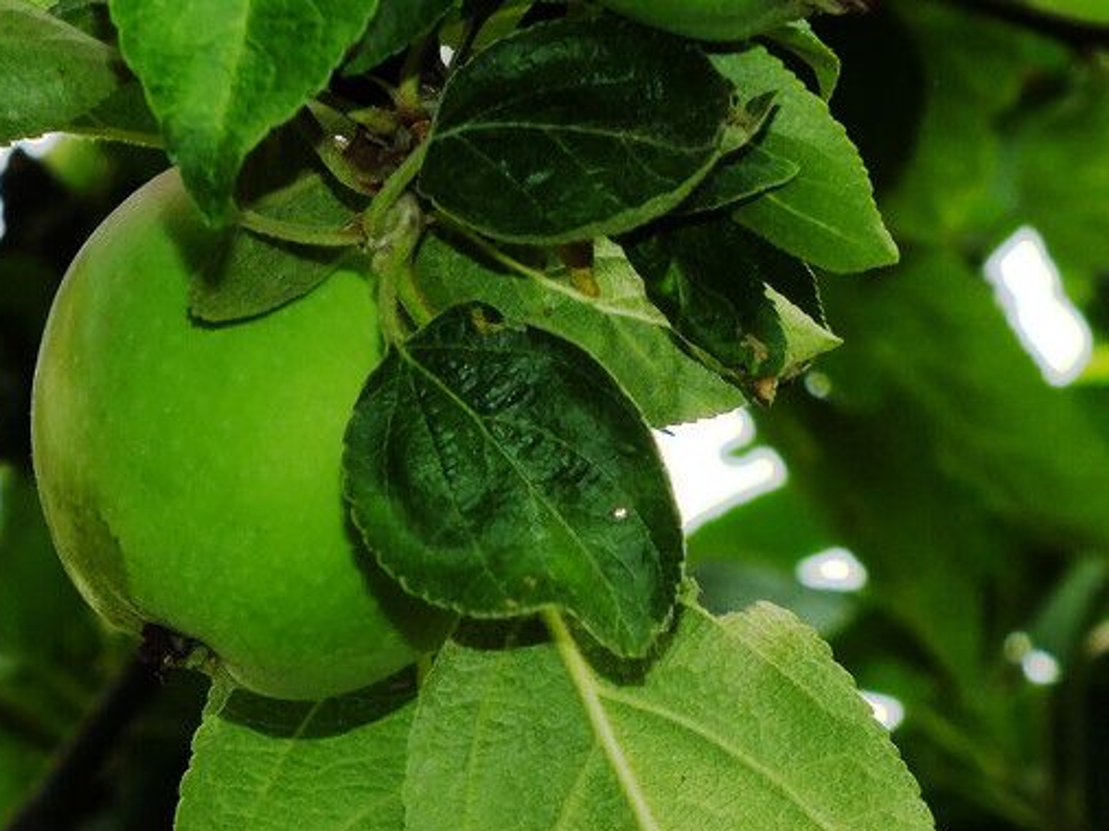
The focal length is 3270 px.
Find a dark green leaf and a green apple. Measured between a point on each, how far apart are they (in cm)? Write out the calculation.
Dark green leaf: at (513, 481), depth ≈ 35.4 cm
Green apple: at (213, 461), depth ≈ 35.9 cm
Difference across the image ≈ 3.3 cm
Depth difference = 35.9 - 35.4 = 0.5 cm
Total distance = √(difference across the image² + depth difference²) = √(3.3² + 0.5²) = 3.3 cm
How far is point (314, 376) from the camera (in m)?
0.361
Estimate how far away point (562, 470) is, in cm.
35.4
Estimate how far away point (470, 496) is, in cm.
35.4
